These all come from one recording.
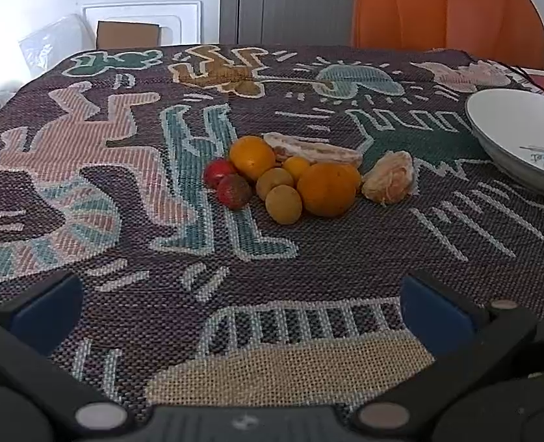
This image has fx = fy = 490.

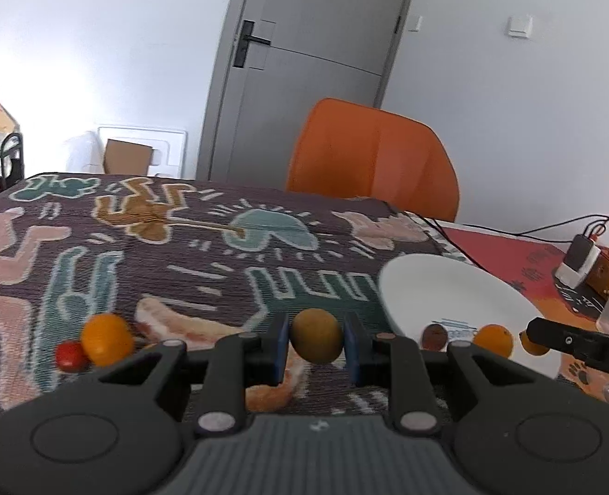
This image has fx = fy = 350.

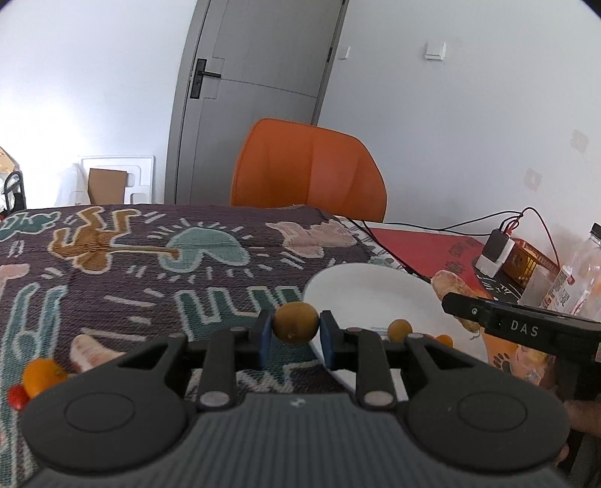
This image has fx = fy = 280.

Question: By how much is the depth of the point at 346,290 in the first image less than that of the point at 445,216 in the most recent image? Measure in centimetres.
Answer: 58.3 cm

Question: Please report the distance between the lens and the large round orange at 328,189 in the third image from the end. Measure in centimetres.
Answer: about 34.0 cm

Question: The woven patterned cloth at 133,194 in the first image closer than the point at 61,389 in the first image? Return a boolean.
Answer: false

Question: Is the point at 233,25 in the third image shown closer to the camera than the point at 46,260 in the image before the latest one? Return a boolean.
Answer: false

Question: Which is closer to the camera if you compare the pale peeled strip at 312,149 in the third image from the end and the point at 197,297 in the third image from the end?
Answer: the point at 197,297 in the third image from the end

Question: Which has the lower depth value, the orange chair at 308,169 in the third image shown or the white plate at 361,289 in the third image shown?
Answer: the white plate

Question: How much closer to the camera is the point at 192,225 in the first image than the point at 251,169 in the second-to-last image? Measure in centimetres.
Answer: 137.5 cm

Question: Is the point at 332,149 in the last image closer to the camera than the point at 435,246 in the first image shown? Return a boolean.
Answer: false

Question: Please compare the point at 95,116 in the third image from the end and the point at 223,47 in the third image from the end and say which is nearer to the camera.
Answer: the point at 95,116 in the third image from the end

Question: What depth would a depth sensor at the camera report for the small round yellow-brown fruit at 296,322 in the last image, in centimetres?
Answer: about 13.1 cm

